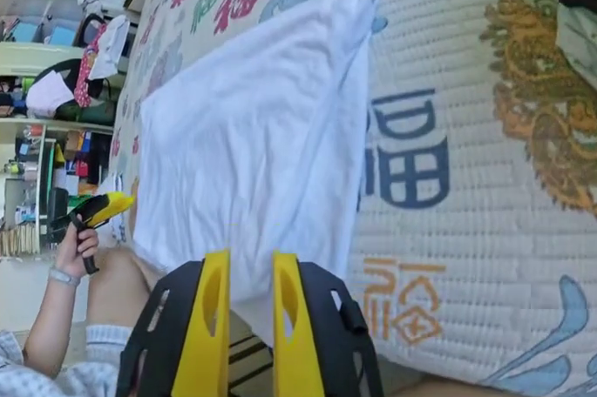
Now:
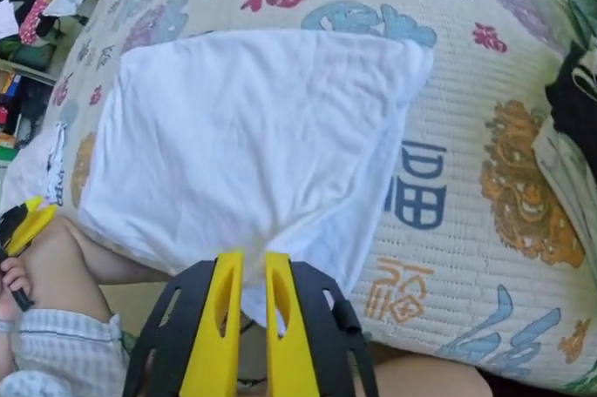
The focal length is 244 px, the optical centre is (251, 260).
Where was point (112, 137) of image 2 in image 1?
[145, 176]
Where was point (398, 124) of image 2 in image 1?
[356, 75]
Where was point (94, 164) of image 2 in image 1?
[139, 202]
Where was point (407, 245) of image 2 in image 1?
[400, 234]
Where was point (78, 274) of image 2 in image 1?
[141, 296]
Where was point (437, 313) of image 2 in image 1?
[464, 332]
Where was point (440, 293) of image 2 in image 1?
[463, 301]
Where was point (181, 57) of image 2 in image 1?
[177, 91]
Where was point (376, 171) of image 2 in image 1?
[344, 148]
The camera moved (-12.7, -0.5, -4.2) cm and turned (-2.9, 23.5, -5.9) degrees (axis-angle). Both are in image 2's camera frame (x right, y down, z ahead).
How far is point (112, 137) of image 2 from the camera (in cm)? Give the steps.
In image 1: (145, 176)
Lens distortion: too large to triangulate
Depth by eye ~ 41.6 cm
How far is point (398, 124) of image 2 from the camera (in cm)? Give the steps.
In image 1: (356, 75)
Lens distortion: too large to triangulate
Depth by eye ~ 22.1 cm
